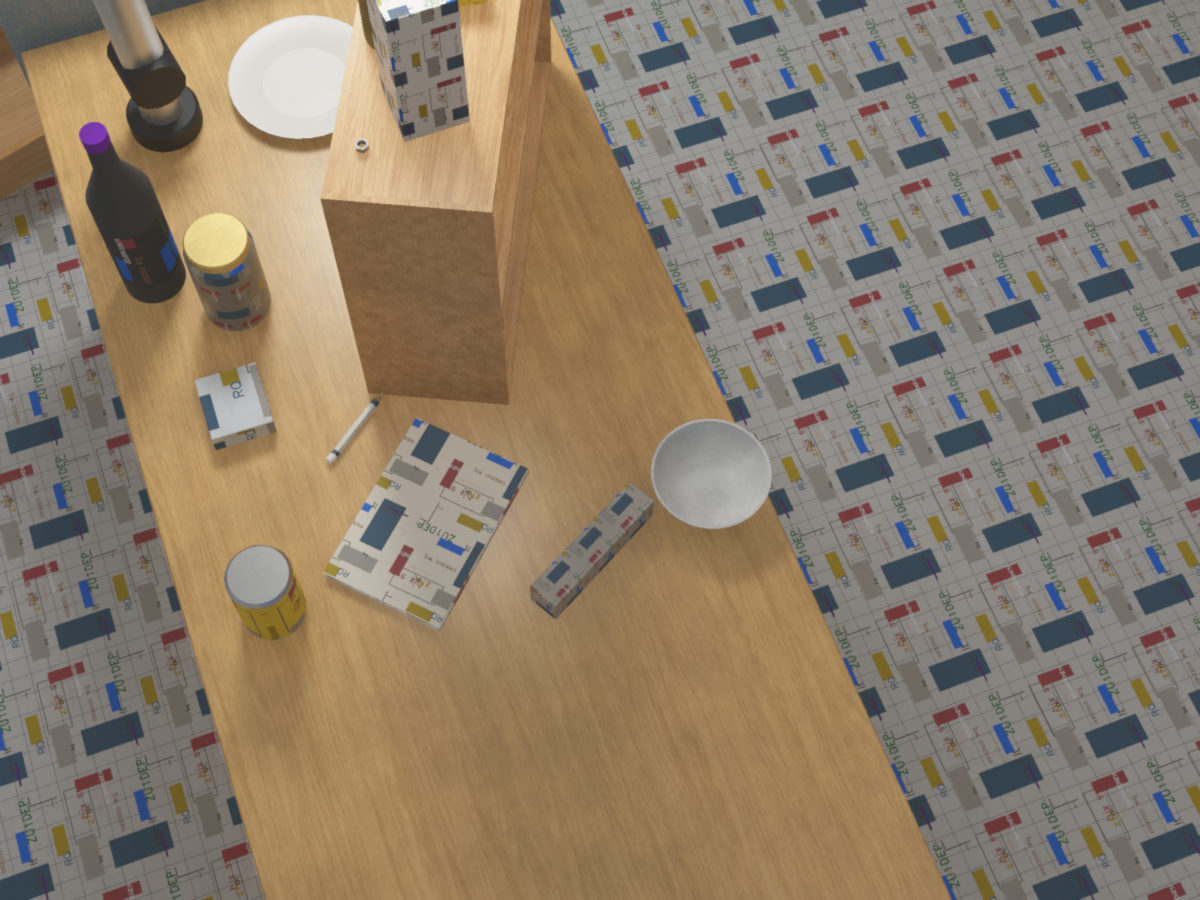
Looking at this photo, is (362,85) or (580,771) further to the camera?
(580,771)

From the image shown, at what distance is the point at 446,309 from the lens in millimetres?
1867

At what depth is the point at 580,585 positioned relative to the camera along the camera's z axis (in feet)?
6.364

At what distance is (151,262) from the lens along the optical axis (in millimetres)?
2040

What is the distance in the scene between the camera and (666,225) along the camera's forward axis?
299.2 cm

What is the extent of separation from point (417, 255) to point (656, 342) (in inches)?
16.71

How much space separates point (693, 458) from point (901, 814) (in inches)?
18.53

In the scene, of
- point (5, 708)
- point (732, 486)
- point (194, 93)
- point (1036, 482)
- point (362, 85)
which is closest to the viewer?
point (362, 85)

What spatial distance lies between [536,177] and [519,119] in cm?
21.9

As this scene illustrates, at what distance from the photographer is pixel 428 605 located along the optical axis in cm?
194.2

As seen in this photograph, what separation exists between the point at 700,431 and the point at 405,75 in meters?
0.593

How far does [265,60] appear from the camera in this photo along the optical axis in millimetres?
2268

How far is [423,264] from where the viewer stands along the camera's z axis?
1.785 meters

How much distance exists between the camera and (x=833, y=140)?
10.076 feet

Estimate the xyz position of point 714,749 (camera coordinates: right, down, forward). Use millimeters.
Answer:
(125, 328, 1887)

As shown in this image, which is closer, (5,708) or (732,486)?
(732,486)

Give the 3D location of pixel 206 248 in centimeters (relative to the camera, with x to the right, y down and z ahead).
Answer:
(-45.2, -23.1, 198.0)
